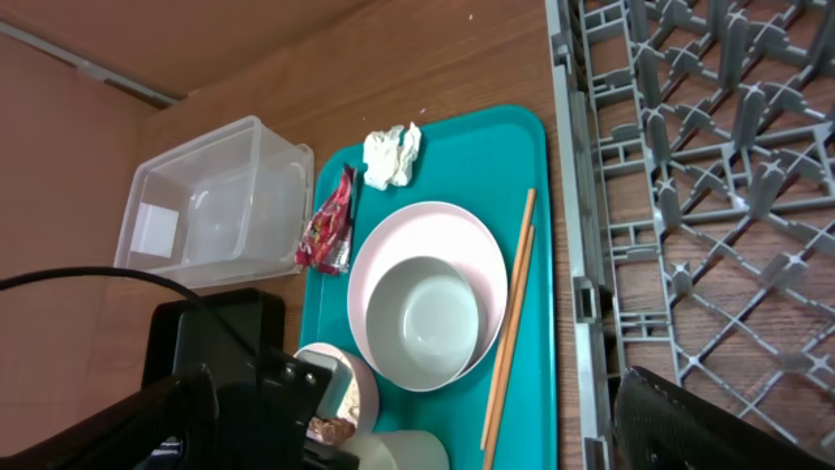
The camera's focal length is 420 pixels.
Q: The white cup @ (401, 449) is how far from the camera?
A: 336 mm
Q: The bowl @ (422, 315) is how far from the camera?
A: 435 mm
Q: The white tissue @ (389, 157) is how far from the camera?
A: 474 mm
Q: The red wrapper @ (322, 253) is how far from the camera?
A: 498 mm
Q: The plate @ (431, 229) is how far from the camera?
A: 448 mm
